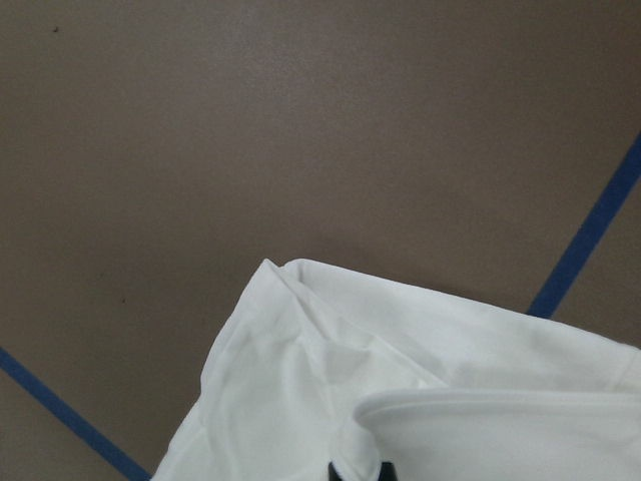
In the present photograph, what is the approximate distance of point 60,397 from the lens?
26.8 centimetres

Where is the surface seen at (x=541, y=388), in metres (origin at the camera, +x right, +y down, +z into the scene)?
(0.097, 0.066, 0.204)

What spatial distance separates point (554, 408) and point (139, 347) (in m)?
0.21

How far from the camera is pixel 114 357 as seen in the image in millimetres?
262

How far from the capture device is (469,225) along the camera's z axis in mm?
224

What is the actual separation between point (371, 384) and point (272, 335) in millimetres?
55

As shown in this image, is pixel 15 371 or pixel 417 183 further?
pixel 15 371

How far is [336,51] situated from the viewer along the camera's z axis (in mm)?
248

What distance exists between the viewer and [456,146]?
22.9 cm

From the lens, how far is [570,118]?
0.22 metres

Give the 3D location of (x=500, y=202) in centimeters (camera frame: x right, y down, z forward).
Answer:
(8.5, -1.7, 22.2)

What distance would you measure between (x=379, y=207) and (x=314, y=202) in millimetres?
34

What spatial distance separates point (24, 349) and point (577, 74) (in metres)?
0.34

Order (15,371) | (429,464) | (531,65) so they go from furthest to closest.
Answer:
1. (15,371)
2. (531,65)
3. (429,464)

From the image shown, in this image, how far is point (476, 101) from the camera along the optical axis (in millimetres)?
229

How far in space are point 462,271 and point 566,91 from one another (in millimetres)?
98

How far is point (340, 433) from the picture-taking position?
0.18m

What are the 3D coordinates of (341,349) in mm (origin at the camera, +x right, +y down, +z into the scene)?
(9, 53, 224)

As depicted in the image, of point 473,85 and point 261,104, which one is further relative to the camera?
point 261,104

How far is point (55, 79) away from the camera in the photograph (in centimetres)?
29.0

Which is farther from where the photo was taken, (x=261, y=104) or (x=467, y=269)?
(x=261, y=104)

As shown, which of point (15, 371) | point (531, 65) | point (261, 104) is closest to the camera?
point (531, 65)

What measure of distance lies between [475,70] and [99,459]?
29.0 centimetres
